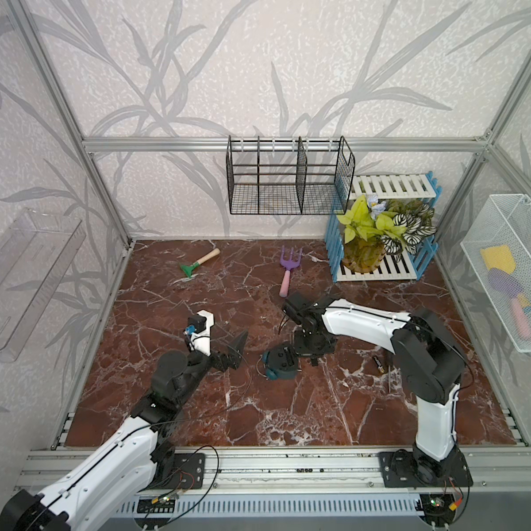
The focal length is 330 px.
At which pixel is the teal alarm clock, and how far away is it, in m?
(280, 363), 0.869 m
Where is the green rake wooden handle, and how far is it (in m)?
(190, 269), 1.143 m
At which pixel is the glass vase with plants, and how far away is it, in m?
(373, 227), 0.939 m
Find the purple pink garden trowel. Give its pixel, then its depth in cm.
(500, 279), 89.4 cm
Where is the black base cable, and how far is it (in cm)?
(209, 446), 72.1 cm
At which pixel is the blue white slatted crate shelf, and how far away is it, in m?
(412, 266), 1.124 m
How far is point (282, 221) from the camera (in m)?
1.218
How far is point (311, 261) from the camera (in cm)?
116.1
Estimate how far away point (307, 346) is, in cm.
83.3
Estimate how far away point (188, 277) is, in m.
1.116
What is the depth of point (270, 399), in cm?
86.0
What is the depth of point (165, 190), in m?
1.108
